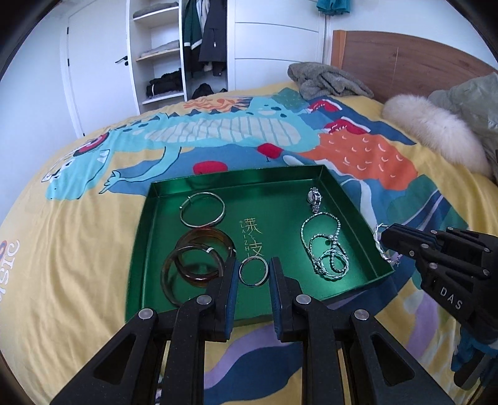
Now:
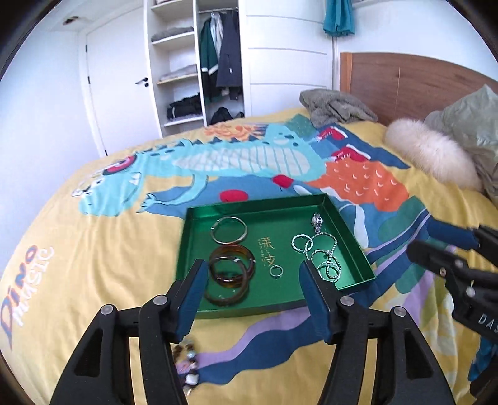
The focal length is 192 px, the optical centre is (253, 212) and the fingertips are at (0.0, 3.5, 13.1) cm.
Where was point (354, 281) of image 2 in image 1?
[365, 275]
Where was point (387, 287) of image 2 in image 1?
[403, 282]
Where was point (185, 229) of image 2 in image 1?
[147, 208]
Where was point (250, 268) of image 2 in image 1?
[229, 260]
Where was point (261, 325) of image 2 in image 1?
[248, 341]
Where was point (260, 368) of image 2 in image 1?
[249, 398]
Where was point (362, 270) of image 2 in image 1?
[374, 261]
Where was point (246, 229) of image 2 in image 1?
[223, 208]
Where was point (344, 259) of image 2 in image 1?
[351, 246]
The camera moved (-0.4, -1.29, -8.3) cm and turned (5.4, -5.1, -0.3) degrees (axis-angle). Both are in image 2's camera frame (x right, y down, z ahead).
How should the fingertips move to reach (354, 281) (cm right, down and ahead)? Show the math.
Same point in image 1: (365, 275)
Lens distortion: large, but it has little effect on this depth
With the camera's turn undone = (365, 275) rotated by (-5.4, 5.1, 0.3) degrees = (394, 301)
Parallax in x = 394 − 354 = 40 px
Pixels from centre = 394 − 253 = 141 px
Depth = (focal length × move right − pixels from centre × move ahead) ÷ parallax = (192 × (-0.4) − 141 × (-8.3)) ÷ 40 = (-76.8 − (-1170.3)) ÷ 40 = 1093.5 ÷ 40 = 27.3 cm
Right of the camera ≈ 17.0 cm
Down from the camera ≈ 11.4 cm
From the fingertips = (right, down, depth) − fingertips = (17.0, 11.4, 27.3) − (0.0, 3.5, 13.1) = (17.0, 7.9, 14.2) cm
Is that point where the fingertips would close? no
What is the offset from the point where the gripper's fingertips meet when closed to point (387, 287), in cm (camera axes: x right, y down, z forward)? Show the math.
Same point in image 1: (403, 282)
Lens distortion: too large to triangulate
Depth by eye ≈ 23.9 cm
Right of the camera ≈ 21.8 cm
Down from the camera ≈ 12.2 cm
From the fingertips = (right, down, depth) − fingertips = (21.8, 12.2, 23.9) − (0.0, 3.5, 13.1) = (21.8, 8.7, 10.8) cm
Is that point where the fingertips would close? no
